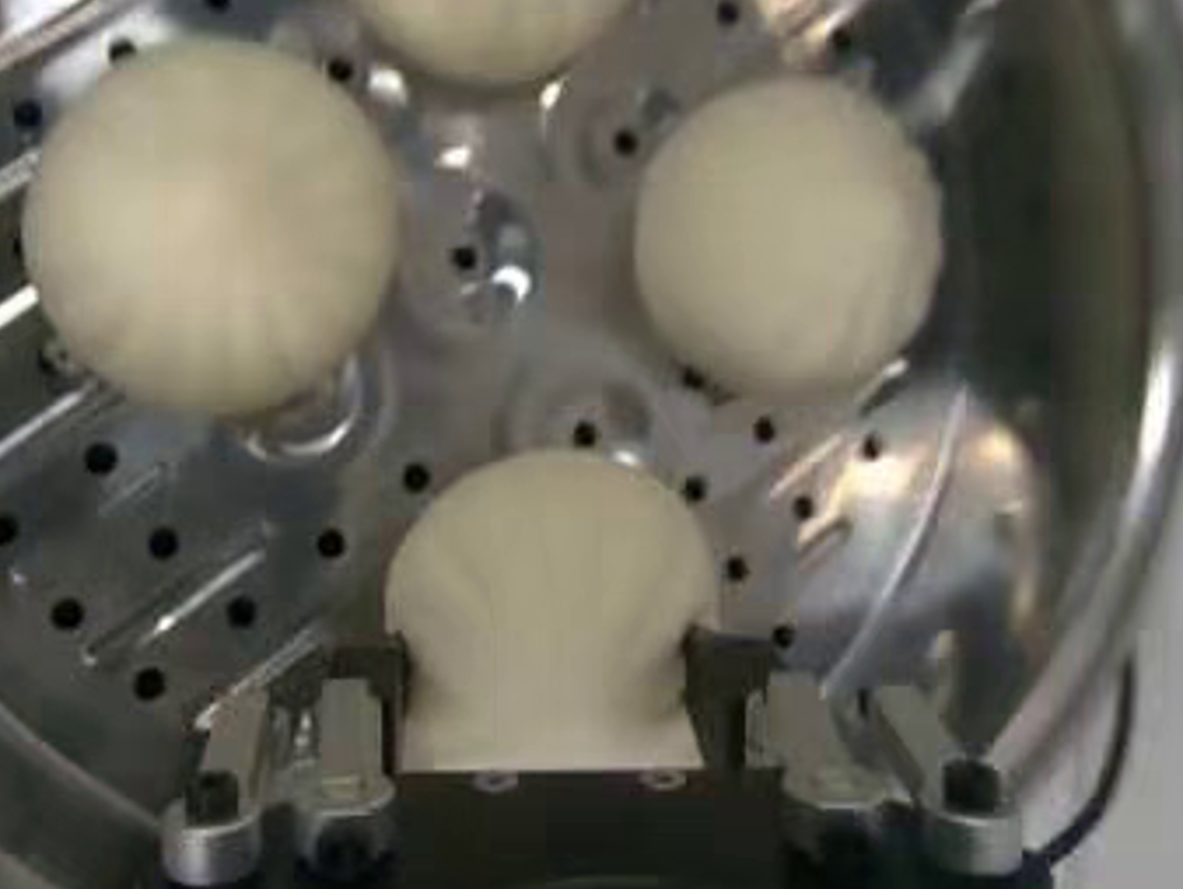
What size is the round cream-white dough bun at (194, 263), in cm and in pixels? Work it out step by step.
Real size ≈ 7.3 cm
Edges: (136, 395), (287, 56)
Size in the image = √((287 − 136)² + (395 − 56)²) = 371 px
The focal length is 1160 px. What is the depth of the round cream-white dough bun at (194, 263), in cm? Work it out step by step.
Depth = focal length × real size ÷ size in the image = 1160 × 7.3 ÷ 371 = 22.8 cm
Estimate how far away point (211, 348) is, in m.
0.220
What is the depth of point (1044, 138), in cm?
26.3
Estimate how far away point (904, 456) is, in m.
0.289
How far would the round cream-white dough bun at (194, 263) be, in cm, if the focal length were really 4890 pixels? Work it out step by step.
Depth = focal length × real size ÷ size in the image = 4890 × 7.3 ÷ 371 = 96.2 cm
